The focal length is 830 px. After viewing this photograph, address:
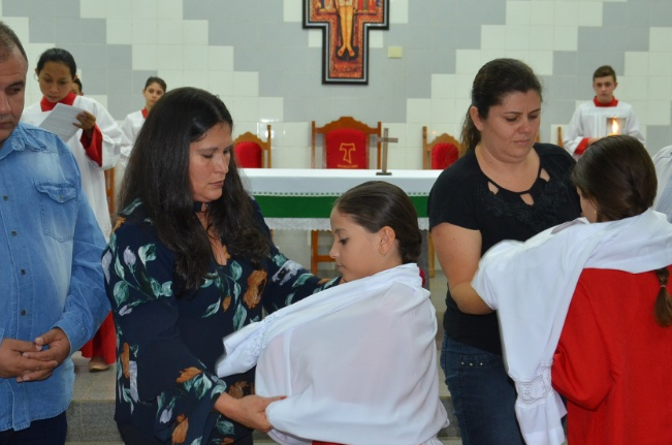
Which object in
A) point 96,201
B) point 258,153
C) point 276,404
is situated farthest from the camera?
point 258,153

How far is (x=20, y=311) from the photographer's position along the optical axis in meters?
1.86

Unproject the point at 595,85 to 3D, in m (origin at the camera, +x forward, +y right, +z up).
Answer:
(6.75, 2.11, 1.12)

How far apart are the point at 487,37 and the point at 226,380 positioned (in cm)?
592

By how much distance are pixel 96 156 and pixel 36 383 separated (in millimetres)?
2696

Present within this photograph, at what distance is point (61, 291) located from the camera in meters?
1.95

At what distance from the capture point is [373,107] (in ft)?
23.6

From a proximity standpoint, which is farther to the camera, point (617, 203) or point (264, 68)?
point (264, 68)

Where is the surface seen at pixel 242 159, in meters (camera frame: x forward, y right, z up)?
(6.75, -0.76, 0.51)

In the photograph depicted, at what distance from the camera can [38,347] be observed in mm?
1838

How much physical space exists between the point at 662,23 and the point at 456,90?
6.12 ft

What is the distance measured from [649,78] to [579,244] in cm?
609

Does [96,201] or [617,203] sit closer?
[617,203]

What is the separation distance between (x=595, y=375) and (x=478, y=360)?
39cm

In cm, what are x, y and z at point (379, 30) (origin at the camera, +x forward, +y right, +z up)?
(711, 37, 164)

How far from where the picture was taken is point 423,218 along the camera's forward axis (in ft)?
15.3

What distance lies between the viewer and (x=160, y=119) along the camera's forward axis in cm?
167

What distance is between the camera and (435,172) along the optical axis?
5.20m

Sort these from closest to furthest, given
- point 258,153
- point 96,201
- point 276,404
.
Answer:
1. point 276,404
2. point 96,201
3. point 258,153

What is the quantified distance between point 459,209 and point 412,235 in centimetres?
26

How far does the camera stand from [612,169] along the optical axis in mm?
1710

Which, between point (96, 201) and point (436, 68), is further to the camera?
point (436, 68)

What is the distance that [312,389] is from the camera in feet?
5.44
